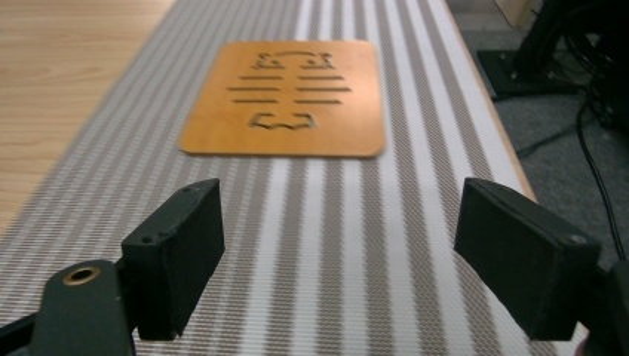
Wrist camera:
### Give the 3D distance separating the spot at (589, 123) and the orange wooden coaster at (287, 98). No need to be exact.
1343 millimetres

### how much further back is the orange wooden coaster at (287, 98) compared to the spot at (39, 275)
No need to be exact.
75 millimetres

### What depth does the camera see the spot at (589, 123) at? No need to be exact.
1134 millimetres

